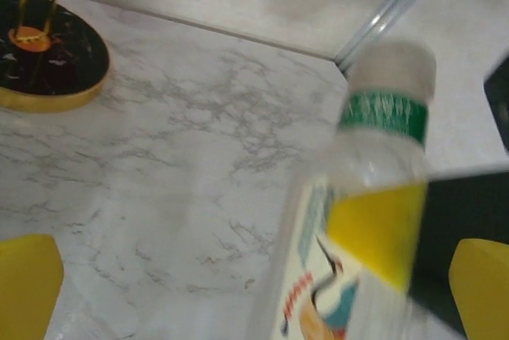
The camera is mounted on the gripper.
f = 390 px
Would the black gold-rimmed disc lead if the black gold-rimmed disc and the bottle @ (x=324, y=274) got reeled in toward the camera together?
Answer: No
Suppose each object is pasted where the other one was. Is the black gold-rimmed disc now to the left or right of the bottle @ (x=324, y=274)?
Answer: Right
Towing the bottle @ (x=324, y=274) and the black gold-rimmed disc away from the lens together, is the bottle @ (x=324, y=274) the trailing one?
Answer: Yes
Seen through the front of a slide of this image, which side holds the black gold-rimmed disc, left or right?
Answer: Left
